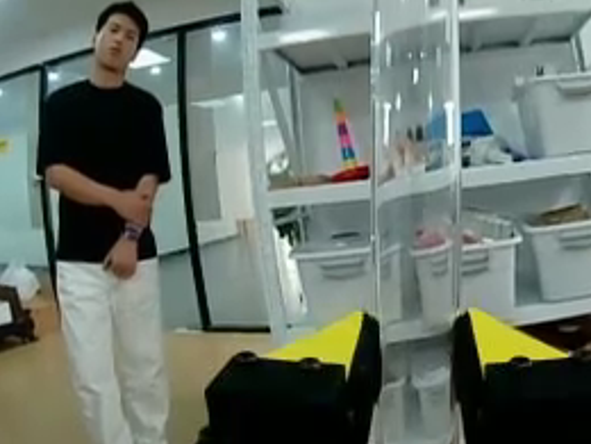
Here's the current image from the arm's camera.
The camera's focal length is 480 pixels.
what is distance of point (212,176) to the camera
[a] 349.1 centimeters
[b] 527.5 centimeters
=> [a] 349.1 centimeters
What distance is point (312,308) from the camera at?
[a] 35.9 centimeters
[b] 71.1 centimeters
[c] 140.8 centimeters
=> [c] 140.8 centimeters
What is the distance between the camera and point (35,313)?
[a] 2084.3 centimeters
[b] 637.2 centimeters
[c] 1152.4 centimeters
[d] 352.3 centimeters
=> [d] 352.3 centimeters
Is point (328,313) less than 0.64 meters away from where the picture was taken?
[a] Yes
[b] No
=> [b] No
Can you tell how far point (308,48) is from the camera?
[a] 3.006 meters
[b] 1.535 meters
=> [b] 1.535 meters
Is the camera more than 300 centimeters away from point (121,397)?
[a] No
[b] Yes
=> [a] No
